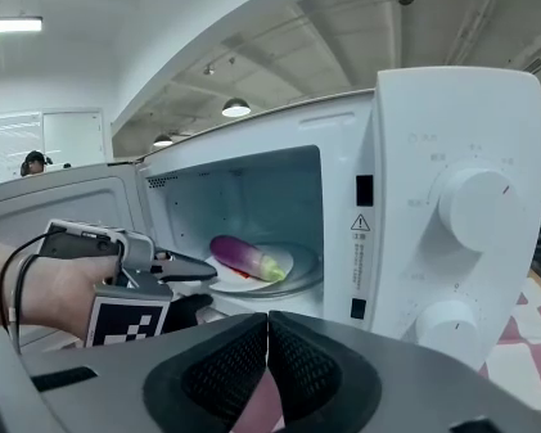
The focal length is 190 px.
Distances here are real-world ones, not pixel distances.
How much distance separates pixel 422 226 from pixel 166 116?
19.210 feet

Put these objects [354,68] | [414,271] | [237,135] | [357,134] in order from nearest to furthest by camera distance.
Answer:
[414,271]
[357,134]
[237,135]
[354,68]

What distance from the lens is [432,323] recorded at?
8.6 cm

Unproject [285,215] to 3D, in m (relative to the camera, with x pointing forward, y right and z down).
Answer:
(0.447, 0.036, -0.003)

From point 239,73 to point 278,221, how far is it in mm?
4348

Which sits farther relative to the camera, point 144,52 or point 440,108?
point 144,52

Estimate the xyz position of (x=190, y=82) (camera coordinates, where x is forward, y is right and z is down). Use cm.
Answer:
(323.5, -158.3, -264.7)

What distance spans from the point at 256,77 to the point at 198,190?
4.501 meters

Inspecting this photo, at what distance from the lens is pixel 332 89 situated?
4444 mm

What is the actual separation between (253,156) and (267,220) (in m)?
0.312

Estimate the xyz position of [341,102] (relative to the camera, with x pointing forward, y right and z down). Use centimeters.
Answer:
(12.1, 5.0, -8.1)

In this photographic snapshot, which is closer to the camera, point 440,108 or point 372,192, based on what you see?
point 440,108

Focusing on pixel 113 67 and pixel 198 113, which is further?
pixel 198 113

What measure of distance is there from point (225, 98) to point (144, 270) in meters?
5.025

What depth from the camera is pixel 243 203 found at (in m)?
0.495

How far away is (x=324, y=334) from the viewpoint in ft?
0.267

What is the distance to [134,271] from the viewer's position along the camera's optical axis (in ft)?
0.470

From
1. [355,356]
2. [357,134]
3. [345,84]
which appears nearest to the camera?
[355,356]

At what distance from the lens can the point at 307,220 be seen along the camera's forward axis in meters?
0.417

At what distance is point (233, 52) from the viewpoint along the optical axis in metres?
2.765

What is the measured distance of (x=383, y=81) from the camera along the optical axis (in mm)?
81

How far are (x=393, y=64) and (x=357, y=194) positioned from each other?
5.389m

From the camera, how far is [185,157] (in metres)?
0.215
